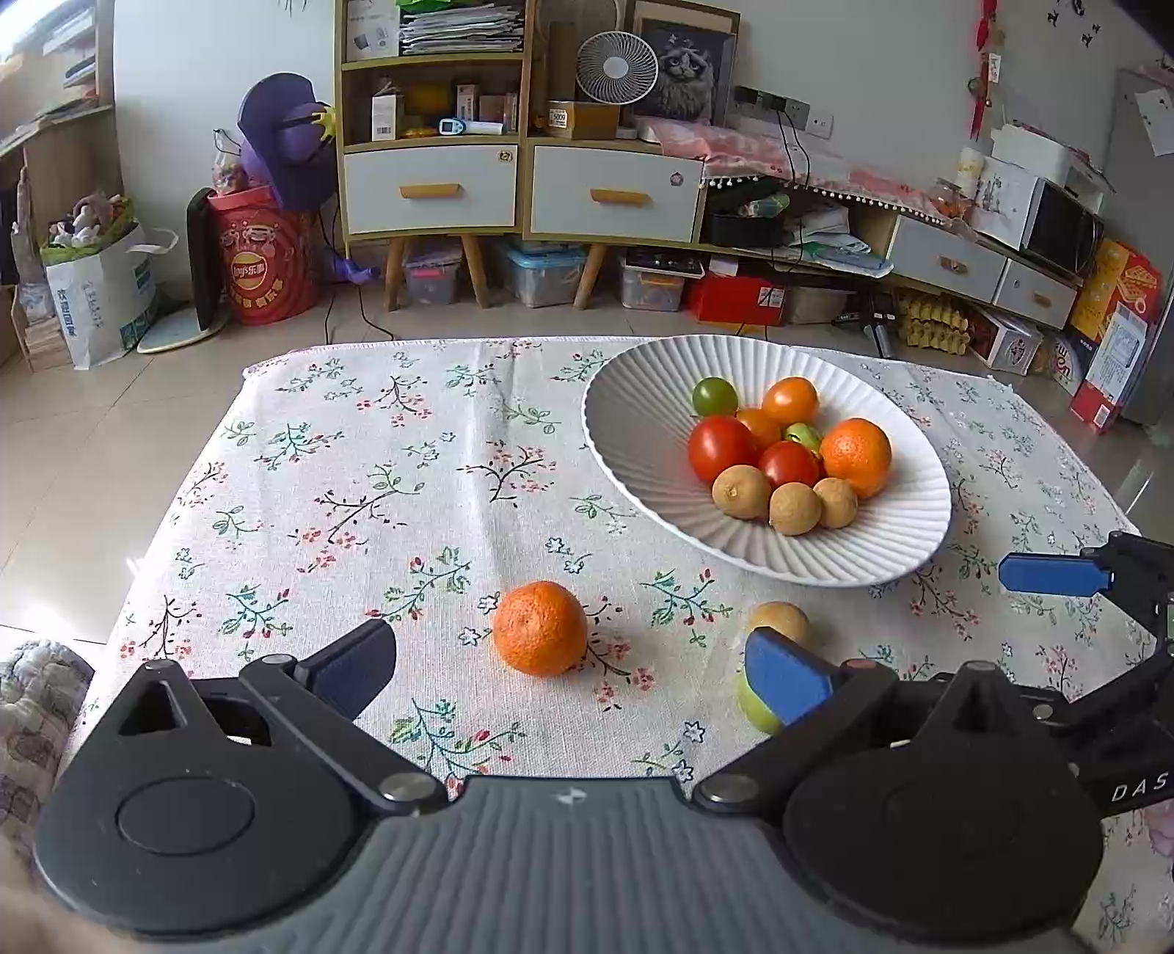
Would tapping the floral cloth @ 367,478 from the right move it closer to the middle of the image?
no

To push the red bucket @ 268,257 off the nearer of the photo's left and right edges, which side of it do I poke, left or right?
right

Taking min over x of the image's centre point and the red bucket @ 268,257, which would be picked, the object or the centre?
the object

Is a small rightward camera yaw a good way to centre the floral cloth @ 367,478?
no

